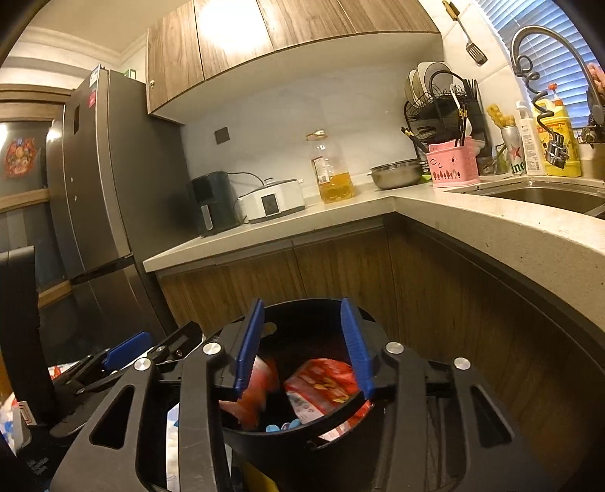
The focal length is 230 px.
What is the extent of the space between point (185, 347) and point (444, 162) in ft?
2.332

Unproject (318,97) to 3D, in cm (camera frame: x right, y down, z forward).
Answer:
(9.4, -83.3, 110.6)

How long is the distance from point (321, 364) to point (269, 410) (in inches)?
4.63

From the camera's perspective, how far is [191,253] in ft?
2.570

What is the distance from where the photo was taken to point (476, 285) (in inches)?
11.21

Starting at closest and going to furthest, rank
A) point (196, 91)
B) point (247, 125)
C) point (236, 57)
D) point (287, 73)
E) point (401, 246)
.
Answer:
point (401, 246) → point (236, 57) → point (196, 91) → point (287, 73) → point (247, 125)

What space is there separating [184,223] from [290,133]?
0.762m

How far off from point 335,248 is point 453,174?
426 millimetres

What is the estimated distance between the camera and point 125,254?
73.6cm

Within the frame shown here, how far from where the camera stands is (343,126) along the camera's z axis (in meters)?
1.131

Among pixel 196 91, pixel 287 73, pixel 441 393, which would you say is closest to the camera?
pixel 441 393

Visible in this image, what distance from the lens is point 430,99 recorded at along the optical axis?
736 millimetres

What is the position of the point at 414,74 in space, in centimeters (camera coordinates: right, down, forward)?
(50.3, -76.9, 73.2)

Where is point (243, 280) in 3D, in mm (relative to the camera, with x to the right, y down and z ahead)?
(-200, 113, 793)

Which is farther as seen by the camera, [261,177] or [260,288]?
[261,177]

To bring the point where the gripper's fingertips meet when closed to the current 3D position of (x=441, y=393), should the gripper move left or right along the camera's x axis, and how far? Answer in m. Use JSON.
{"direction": "right", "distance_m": 0.050}

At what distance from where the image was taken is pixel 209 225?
40.97 inches

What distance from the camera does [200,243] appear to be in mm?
797

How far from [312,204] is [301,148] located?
335mm

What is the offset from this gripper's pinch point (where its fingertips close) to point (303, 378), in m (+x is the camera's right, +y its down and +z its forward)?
(0.002, 0.170, 0.199)

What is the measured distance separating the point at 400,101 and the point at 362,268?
1.011m

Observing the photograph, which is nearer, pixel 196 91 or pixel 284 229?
pixel 284 229

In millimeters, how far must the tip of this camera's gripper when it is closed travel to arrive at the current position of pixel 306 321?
219

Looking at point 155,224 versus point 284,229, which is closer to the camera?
point 284,229

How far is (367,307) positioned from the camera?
76.2 centimetres

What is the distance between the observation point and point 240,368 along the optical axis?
0.075 meters

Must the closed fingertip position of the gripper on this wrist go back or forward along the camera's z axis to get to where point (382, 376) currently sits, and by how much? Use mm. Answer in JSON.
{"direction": "back", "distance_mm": 61}
